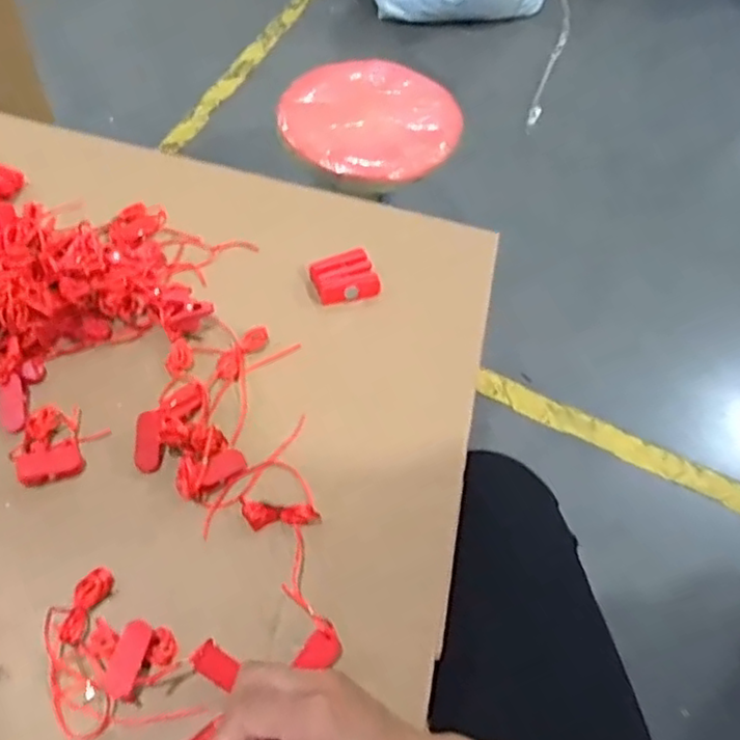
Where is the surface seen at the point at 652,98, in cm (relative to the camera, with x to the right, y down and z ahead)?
(60.9, -60.7, 155.6)

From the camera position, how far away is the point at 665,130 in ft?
5.02

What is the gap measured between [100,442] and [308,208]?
325mm

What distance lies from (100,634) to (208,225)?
404 millimetres

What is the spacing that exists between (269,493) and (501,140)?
1176mm

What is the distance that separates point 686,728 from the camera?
95.3 centimetres

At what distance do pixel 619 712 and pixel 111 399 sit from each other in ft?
1.51

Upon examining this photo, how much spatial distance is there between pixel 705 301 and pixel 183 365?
3.739ft

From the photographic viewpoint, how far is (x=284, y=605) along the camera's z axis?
518mm

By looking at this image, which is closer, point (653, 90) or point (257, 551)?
point (257, 551)

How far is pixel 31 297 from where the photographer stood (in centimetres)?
56.0

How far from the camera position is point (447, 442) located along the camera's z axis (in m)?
0.61

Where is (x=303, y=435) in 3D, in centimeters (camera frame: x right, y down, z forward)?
(-6.1, 5.5, 58.2)

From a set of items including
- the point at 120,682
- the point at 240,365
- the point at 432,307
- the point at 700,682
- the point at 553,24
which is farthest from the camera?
the point at 553,24

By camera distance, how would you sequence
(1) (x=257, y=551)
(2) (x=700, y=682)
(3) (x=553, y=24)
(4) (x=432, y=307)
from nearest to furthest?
(1) (x=257, y=551) < (4) (x=432, y=307) < (2) (x=700, y=682) < (3) (x=553, y=24)

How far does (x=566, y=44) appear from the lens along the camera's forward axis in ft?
5.19

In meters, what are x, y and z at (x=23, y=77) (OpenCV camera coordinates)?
(-0.545, -0.462, 0.943)

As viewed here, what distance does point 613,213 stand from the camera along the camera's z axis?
1453 millimetres

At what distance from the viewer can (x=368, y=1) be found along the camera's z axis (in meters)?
1.65

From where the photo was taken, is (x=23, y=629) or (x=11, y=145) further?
(x=11, y=145)

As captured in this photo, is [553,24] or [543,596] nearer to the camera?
[543,596]

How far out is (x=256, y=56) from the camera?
58.35 inches

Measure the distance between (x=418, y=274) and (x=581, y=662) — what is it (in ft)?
1.17
